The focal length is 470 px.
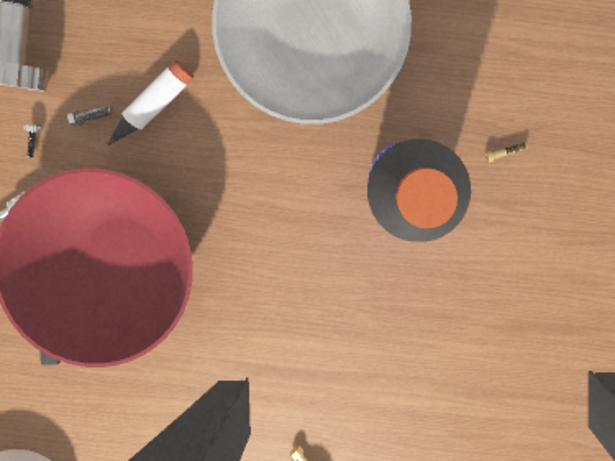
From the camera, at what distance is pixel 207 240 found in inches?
15.78

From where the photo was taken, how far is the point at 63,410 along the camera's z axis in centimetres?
44.5

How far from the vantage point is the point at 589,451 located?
38.6cm

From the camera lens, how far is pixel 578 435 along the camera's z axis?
38.5cm

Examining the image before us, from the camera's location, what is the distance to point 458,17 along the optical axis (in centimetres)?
33.9

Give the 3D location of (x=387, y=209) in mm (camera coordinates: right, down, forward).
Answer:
(46, -13, 260)

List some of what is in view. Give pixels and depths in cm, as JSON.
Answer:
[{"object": "bottle", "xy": [419, 189], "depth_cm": 22.8}, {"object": "bolt", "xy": [504, 151], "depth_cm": 34.6}, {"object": "bowl", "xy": [312, 22], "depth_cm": 35.3}, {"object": "marker", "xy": [153, 100], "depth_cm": 36.8}]

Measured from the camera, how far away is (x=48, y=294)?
0.41m

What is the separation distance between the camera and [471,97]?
349 mm

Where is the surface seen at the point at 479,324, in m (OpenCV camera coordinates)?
(0.142, 0.075, 0.381)

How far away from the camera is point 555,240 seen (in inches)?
14.16
